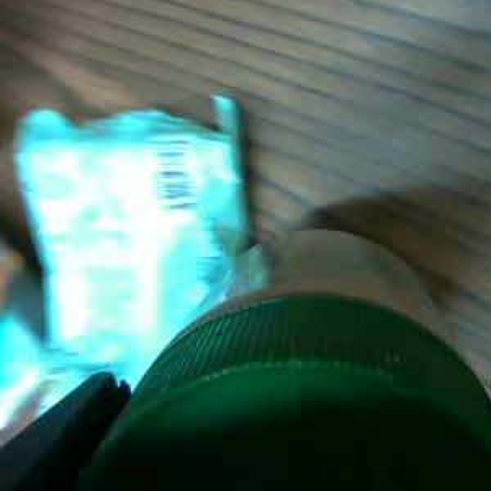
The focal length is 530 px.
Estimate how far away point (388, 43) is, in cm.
16.0
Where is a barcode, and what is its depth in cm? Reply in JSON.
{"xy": [172, 148], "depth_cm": 16.3}
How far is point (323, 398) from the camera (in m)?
0.066
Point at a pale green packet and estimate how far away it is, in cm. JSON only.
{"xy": [133, 177], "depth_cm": 16.8}
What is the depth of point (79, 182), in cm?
17.3
